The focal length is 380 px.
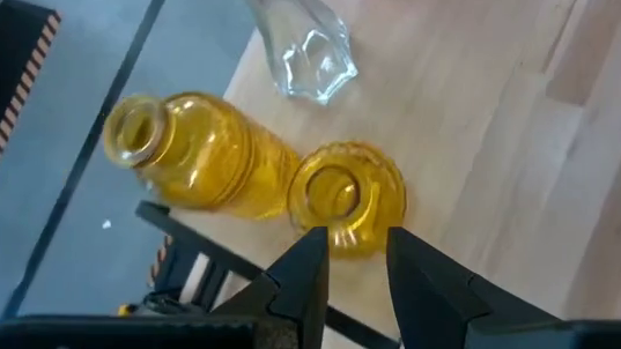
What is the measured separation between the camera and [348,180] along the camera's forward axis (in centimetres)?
16.2

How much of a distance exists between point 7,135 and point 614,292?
238.3cm

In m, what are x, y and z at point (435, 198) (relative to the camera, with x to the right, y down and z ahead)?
(0.081, 0.015, 0.238)

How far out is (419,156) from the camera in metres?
0.25

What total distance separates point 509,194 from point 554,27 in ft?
0.59

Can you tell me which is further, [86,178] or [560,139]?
[86,178]

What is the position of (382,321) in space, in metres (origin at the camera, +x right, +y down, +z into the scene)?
(0.046, 0.094, 0.234)

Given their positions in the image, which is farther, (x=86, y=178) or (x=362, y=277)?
(x=86, y=178)

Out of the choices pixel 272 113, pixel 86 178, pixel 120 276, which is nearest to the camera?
pixel 272 113

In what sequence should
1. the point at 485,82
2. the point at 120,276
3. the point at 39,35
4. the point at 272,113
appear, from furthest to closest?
the point at 39,35, the point at 120,276, the point at 272,113, the point at 485,82

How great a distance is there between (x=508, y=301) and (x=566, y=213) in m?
0.34

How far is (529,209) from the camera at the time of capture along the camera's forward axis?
1.136ft

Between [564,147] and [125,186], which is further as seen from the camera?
[125,186]

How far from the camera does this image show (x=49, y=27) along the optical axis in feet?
6.35

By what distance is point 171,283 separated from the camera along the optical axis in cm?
142.9

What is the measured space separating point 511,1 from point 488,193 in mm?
183

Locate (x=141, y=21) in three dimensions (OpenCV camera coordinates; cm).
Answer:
(-77.2, -70.3, 175.1)

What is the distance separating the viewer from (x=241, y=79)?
305mm

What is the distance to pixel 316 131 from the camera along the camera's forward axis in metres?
0.27

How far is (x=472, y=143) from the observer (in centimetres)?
23.6

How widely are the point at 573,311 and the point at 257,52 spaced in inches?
13.99

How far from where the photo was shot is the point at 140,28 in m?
1.75

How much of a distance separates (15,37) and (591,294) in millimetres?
2575
